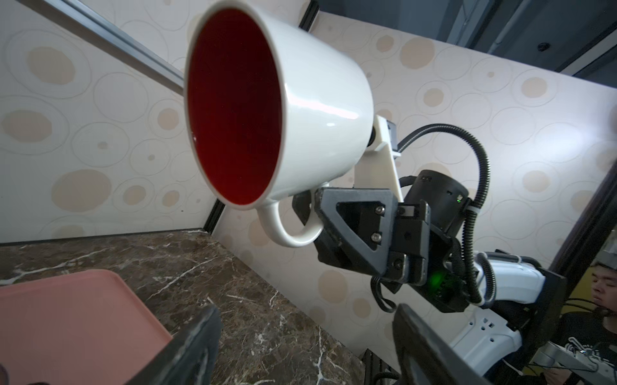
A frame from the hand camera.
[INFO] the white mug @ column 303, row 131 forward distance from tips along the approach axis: 3cm
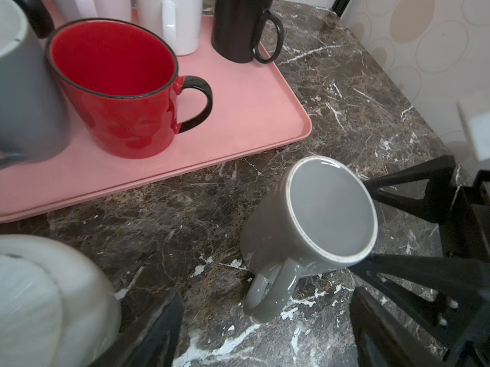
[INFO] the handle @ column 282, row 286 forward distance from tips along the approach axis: 3cm
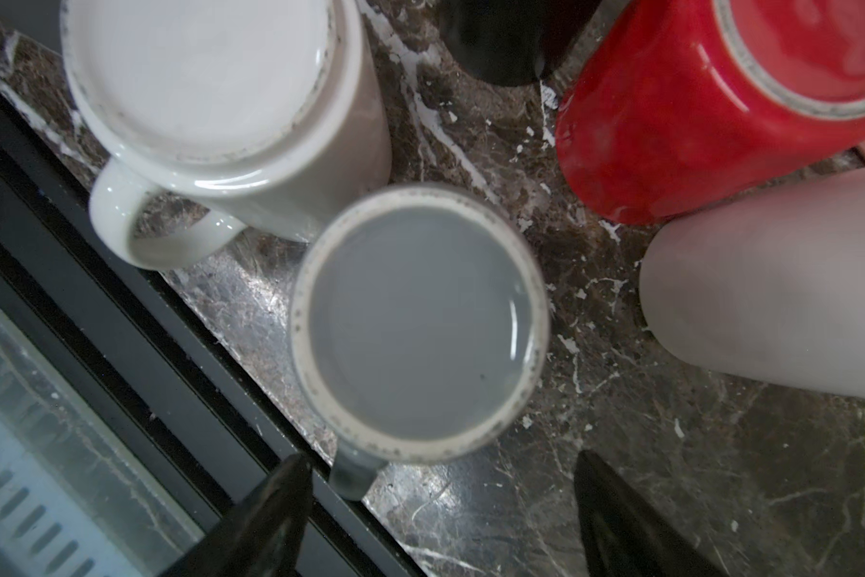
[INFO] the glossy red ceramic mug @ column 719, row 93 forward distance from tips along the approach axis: 4cm
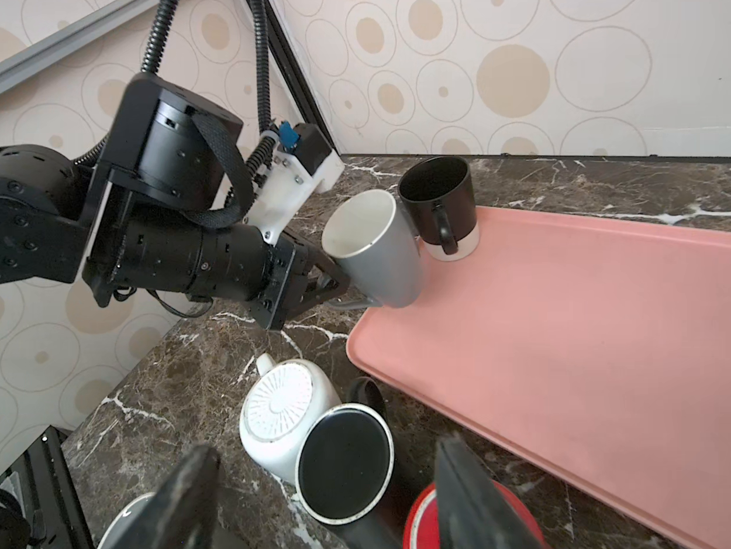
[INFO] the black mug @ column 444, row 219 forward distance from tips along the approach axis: 33cm
